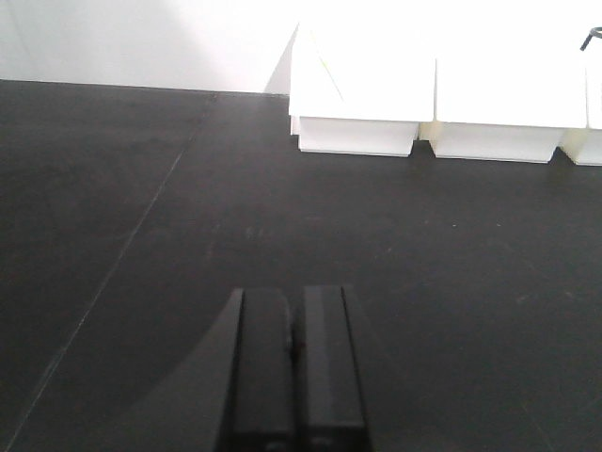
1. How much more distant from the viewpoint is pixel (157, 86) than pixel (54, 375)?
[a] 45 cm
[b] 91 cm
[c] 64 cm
[a] 45 cm
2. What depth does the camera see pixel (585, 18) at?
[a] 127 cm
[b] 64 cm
[b] 64 cm
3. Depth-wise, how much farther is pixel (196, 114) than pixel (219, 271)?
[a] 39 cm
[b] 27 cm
[b] 27 cm
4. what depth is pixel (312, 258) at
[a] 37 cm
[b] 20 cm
[a] 37 cm
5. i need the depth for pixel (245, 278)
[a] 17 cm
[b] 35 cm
[b] 35 cm
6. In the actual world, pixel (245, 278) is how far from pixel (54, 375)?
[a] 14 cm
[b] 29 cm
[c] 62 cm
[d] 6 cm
[a] 14 cm
